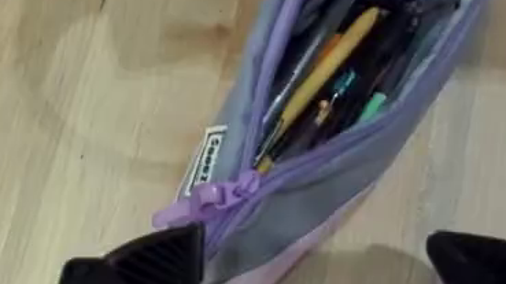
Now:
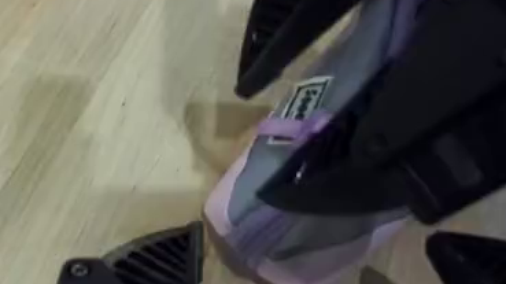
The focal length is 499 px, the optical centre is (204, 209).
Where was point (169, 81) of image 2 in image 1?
[117, 123]
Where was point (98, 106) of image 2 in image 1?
[61, 163]
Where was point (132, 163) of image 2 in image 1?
[97, 210]
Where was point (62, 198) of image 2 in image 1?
[47, 252]
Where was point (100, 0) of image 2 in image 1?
[47, 56]
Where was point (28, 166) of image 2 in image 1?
[17, 230]
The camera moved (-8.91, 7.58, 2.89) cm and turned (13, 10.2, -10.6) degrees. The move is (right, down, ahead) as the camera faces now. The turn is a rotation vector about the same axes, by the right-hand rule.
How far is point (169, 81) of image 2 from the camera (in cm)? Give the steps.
Match in image 1: (117, 123)
Lens distortion: small
Without the rotation = (117, 123) rotated by (-13, -10.2, 10.6) degrees = (32, 212)
Shift in x = 32 - 169 = -137 px
Pixels from centre = 32 - 204 = -172 px
Depth = (focal length · move right - pixels from centre · move ahead) / shift = (499 · (-8.91) - (-172) · 2.89) / (-137) = (-4446.09 - (-497.08)) / (-137) = -3949.01 / (-137) = 28.8 cm
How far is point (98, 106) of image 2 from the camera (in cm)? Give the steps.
Match in image 1: (61, 163)
Lens distortion: small
Without the rotation = (61, 163) rotated by (-13, -10.2, 10.6) degrees = (-40, 241)
Shift in x = -40 - 98 = -138 px
Pixels from centre = -40 - 204 = -244 px
Depth = (focal length · move right - pixels from centre · move ahead) / shift = (499 · (-8.91) - (-244) · 2.89) / (-138) = (-4446.09 - (-705.16)) / (-138) = -3740.93 / (-138) = 27.1 cm
